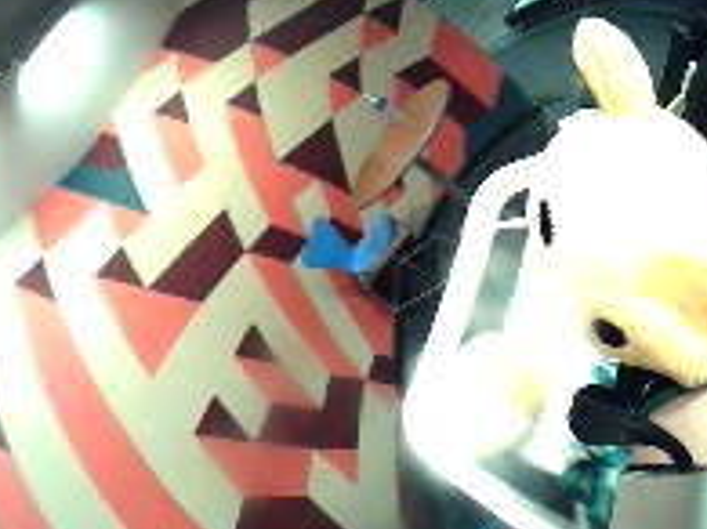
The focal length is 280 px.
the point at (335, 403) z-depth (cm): 164
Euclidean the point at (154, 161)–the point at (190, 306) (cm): 113
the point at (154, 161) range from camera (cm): 172
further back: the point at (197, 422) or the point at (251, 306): point at (251, 306)
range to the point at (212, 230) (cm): 194
